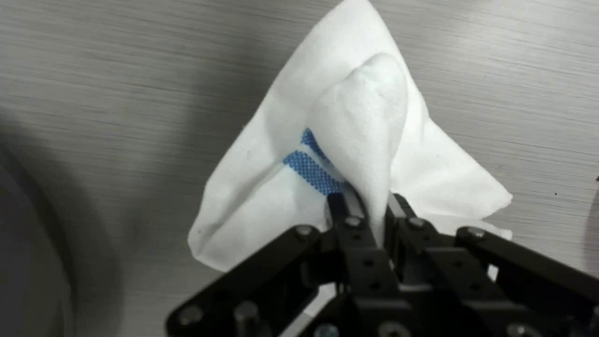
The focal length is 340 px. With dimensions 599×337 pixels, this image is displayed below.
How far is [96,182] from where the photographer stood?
9.64 inches

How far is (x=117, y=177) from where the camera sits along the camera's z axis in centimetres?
24.6

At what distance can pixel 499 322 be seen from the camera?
7.5 centimetres

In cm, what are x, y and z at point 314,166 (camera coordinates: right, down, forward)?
(0.7, -0.2, 16.8)

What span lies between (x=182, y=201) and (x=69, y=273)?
85 millimetres

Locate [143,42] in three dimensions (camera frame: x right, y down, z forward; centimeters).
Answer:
(-10.3, -8.4, 22.6)

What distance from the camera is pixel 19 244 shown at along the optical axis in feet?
0.837

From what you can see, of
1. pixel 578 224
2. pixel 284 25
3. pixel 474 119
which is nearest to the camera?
pixel 284 25

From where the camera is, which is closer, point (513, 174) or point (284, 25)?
point (284, 25)

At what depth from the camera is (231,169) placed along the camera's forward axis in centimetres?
17.9

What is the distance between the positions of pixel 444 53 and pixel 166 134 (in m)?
0.205

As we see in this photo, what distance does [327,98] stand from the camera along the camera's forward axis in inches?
5.98

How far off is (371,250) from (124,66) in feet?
0.683

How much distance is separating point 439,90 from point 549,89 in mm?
87

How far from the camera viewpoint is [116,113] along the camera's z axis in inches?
9.25

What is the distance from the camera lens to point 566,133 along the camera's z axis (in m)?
0.272

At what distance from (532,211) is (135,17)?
0.336m

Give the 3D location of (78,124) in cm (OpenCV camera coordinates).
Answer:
(-15.1, -3.1, 23.4)

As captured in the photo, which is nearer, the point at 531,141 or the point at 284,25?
the point at 284,25

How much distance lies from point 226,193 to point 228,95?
8.8 centimetres

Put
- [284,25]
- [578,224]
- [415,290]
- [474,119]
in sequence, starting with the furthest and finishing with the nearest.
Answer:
[578,224] > [474,119] > [284,25] > [415,290]

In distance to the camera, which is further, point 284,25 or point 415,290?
point 284,25

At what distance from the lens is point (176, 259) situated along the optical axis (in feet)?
0.875
